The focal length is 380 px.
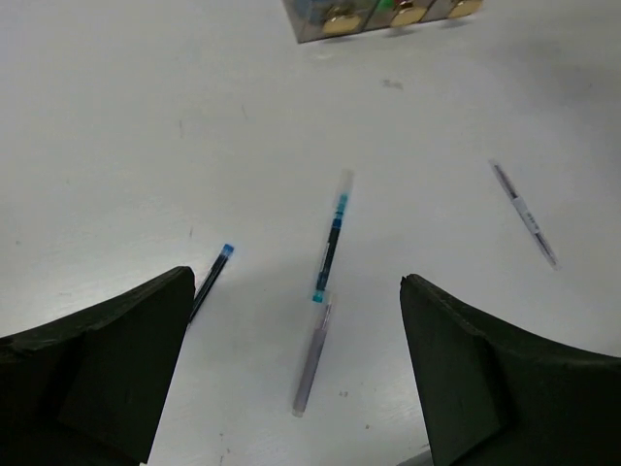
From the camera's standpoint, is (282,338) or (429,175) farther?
(429,175)

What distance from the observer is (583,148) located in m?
0.494

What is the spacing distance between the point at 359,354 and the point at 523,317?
0.204 metres

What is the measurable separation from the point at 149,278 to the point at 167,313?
0.774 feet

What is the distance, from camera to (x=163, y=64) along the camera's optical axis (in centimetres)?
37.2

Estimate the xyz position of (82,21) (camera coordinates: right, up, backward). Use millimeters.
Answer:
(-217, 204, -359)

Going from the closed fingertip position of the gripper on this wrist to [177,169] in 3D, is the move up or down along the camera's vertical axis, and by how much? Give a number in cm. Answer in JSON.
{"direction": "up", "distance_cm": 8.0}

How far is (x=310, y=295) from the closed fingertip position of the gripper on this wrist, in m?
0.228

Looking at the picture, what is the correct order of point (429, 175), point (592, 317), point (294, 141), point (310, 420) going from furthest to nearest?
point (592, 317) > point (429, 175) > point (294, 141) > point (310, 420)

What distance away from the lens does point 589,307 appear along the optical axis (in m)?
0.458

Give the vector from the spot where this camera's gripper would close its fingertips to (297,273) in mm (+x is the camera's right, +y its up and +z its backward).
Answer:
(-7, -19, -225)

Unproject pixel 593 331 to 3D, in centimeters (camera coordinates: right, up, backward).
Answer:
(34.1, -11.4, -45.4)

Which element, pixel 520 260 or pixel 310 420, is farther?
pixel 520 260

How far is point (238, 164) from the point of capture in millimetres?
376

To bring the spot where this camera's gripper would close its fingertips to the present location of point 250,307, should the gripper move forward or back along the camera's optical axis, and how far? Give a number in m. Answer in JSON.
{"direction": "forward", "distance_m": 0.209}

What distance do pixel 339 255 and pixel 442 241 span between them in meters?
0.123

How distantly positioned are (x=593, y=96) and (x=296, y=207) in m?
0.449

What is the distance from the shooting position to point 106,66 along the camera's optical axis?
0.358 m

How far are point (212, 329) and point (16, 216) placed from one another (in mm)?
192

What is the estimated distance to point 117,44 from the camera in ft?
1.194

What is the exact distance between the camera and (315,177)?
394mm

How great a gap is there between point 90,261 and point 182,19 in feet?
0.839

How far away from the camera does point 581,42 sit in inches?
20.59

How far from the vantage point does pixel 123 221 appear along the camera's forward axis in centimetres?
34.2

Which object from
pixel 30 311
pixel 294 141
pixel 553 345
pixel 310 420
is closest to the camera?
pixel 553 345

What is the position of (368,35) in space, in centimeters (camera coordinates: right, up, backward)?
(6.6, 23.2, -43.7)
